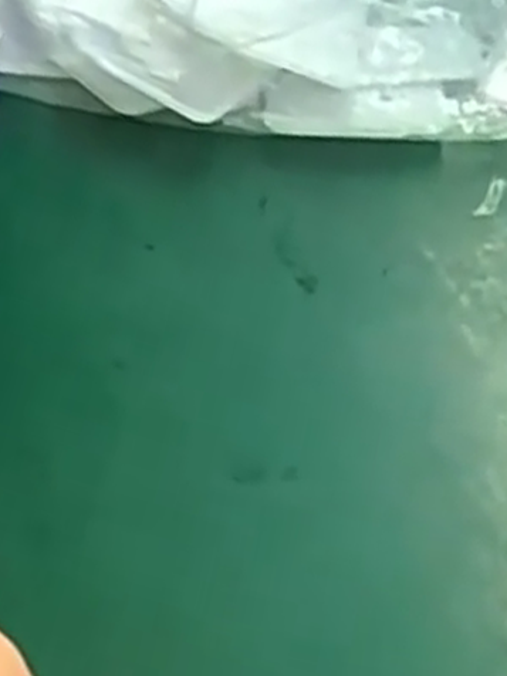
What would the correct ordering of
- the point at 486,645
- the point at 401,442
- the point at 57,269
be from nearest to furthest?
the point at 486,645
the point at 401,442
the point at 57,269

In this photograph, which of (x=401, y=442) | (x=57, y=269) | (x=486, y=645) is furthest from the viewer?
(x=57, y=269)

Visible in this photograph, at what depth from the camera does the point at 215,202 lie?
400 millimetres

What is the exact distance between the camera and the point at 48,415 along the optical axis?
14.43 inches

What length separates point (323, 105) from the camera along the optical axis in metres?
0.40

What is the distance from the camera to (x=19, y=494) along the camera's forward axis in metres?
0.35

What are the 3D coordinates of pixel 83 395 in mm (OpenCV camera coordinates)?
(-57, 19, 366)

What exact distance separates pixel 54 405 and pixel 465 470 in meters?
0.13

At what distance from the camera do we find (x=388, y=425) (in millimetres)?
348

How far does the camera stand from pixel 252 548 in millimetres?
334

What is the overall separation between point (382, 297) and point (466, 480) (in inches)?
2.86

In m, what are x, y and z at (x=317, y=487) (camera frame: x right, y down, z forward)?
(0.019, 0.045, 0.339)

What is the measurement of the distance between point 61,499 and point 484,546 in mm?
130

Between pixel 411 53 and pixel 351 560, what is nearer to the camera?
pixel 351 560

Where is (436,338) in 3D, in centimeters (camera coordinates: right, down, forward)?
(6.1, 0.0, 36.6)

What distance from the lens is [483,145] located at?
401 millimetres

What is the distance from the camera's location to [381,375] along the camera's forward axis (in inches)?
14.14

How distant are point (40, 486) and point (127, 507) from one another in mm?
30

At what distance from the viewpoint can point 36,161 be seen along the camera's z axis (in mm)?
416

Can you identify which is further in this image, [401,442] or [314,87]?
[314,87]

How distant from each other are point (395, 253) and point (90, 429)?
122mm

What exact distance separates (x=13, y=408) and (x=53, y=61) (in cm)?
13.9
